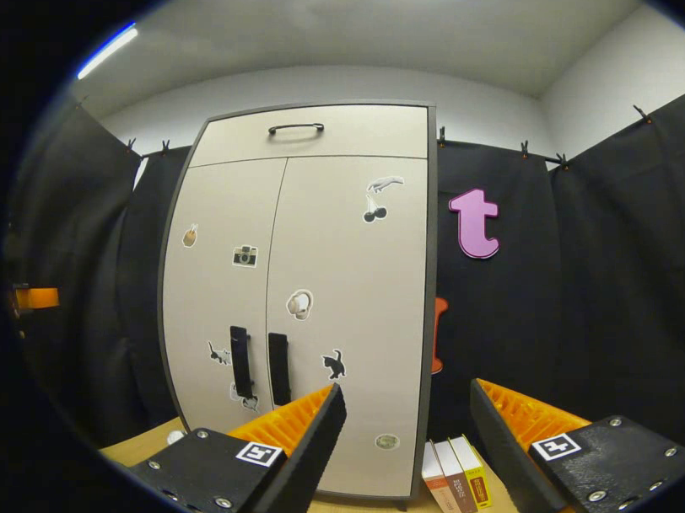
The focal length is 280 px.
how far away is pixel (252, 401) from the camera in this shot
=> About 405 millimeters
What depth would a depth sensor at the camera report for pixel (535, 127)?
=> About 1607 millimeters
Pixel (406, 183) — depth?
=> About 461 millimeters
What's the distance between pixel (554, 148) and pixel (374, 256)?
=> About 2207 millimeters
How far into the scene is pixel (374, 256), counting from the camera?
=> About 436 millimeters
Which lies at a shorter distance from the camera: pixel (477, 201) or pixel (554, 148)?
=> Pixel (477, 201)
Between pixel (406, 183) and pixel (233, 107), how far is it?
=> About 2263 millimeters
